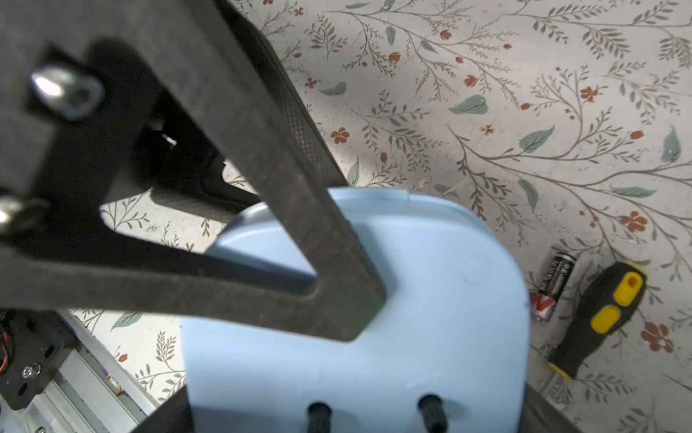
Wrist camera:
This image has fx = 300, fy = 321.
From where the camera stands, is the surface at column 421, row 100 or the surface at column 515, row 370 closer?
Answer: The surface at column 515, row 370.
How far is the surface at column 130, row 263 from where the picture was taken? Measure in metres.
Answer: 0.056 m.
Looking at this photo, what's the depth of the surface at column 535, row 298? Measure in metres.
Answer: 0.216 m.
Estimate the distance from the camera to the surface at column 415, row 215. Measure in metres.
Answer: 0.066 m.
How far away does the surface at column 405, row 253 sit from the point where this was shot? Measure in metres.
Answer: 0.066 m.
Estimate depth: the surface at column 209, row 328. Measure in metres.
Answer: 0.071 m.
